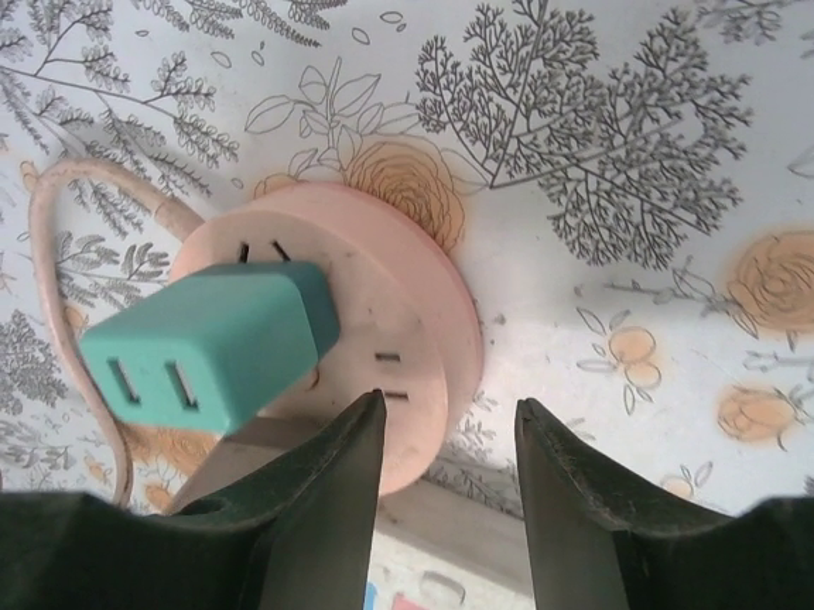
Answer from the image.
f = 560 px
**To bring the teal plug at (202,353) to the socket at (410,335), is the motion to the right or to the left in the image?**
Right.

**Does the teal plug come in wider than 10 cm?**
No.

